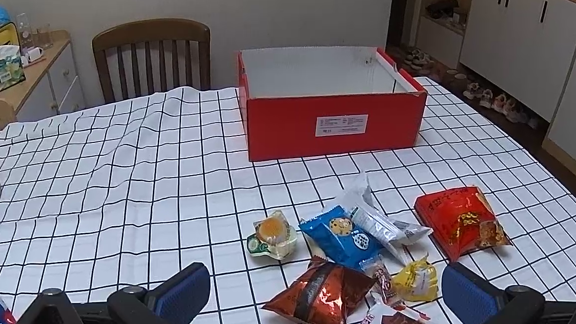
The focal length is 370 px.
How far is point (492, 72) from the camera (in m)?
2.45
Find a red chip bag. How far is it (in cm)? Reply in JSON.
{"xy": [464, 224], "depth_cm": 41.9}
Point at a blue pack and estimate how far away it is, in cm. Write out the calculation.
Position in the image: (345, 244)
Endpoints: (319, 215), (363, 260)
Size in pixels = sqrt((363 - 319)^2 + (260 - 215)^2) = 63 px
Real size ≈ 7.1 cm
Depth = focal length * real size / size in pixels = 370 * 7.1 / 63 = 41.7 cm
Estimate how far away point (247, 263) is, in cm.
40.7
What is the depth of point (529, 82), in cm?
214.3
